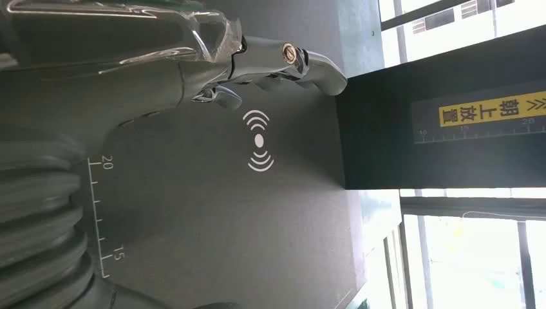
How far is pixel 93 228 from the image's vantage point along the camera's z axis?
144mm

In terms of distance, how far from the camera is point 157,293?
17.2cm
